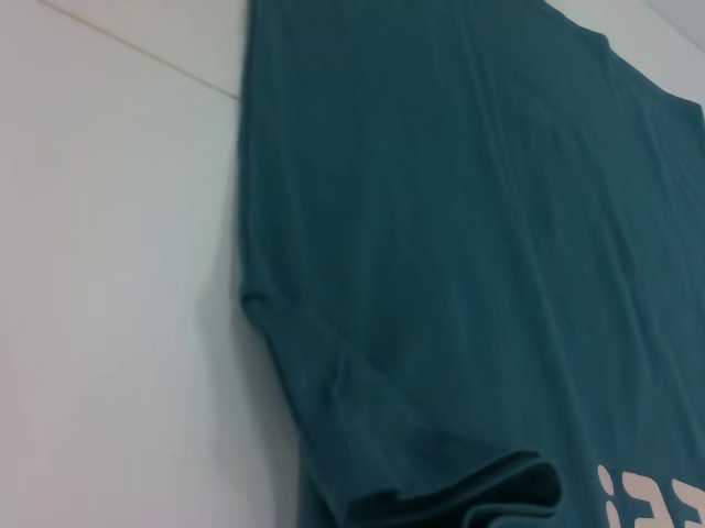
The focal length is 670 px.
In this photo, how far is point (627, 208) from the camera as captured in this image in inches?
18.70

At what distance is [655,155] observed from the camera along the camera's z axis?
22.33 inches

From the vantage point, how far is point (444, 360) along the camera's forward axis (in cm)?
27.5

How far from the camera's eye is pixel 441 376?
0.27m

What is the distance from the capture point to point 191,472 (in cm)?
19.1

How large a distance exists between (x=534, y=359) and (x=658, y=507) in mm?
87

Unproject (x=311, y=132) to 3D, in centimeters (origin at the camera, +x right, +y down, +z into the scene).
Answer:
(-1.6, -6.2, 30.4)

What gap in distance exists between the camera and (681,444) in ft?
1.15

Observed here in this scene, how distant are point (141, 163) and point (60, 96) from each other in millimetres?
35

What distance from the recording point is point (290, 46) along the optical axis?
0.33 m

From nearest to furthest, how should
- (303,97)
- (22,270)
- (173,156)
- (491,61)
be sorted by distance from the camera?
1. (22,270)
2. (173,156)
3. (303,97)
4. (491,61)

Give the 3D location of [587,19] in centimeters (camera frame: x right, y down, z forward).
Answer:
(24.0, -24.8, 67.3)

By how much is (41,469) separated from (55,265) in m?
0.06

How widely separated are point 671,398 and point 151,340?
0.959ft

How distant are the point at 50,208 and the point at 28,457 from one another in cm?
7.8

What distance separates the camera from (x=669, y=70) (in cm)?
76.1

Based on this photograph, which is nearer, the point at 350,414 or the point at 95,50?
the point at 350,414

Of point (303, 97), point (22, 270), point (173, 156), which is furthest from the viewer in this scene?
point (303, 97)

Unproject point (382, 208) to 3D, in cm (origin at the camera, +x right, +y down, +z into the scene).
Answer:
(1.7, -2.8, 30.6)

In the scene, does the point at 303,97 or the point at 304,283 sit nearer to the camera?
the point at 304,283

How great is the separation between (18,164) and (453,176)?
0.22 m

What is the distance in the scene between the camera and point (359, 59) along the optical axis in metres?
0.36

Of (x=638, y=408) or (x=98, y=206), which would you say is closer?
(x=98, y=206)
